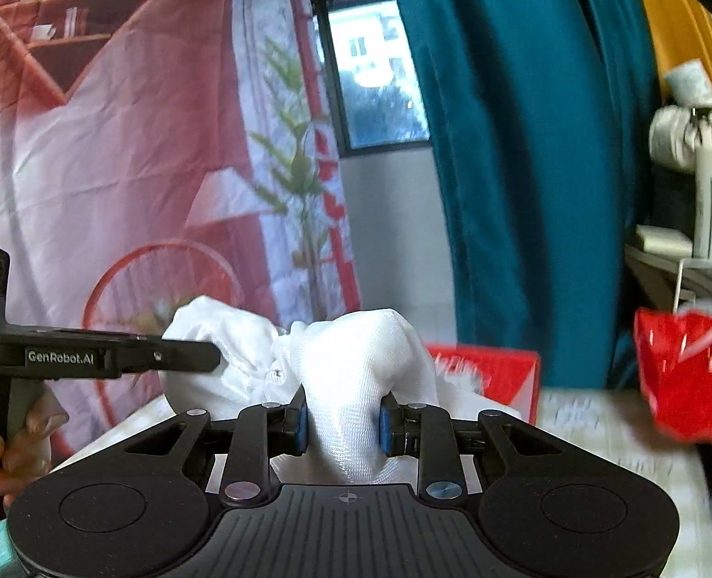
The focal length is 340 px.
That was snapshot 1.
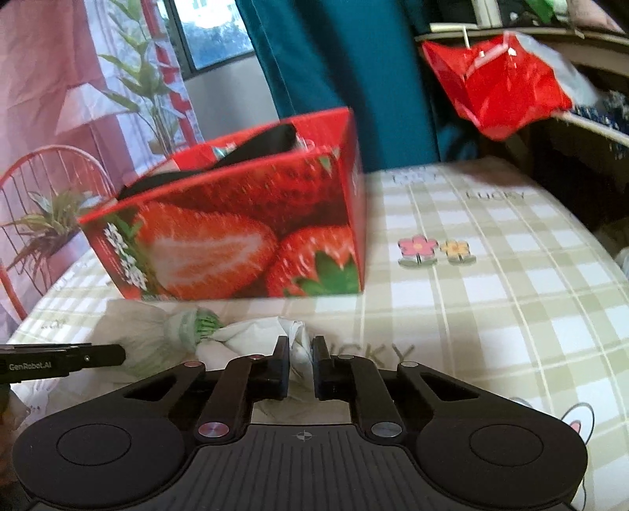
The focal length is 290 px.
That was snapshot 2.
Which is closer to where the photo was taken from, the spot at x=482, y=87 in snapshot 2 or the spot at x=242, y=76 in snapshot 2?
The spot at x=482, y=87 in snapshot 2
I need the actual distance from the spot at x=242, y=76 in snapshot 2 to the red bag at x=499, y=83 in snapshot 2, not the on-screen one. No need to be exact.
75 inches
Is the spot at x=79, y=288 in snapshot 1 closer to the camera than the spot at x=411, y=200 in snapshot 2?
No
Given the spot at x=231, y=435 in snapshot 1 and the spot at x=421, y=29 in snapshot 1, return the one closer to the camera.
The spot at x=231, y=435 in snapshot 1
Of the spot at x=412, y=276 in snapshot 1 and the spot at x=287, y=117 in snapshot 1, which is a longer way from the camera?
The spot at x=412, y=276 in snapshot 1
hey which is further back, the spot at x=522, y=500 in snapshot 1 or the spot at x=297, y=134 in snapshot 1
The spot at x=297, y=134 in snapshot 1
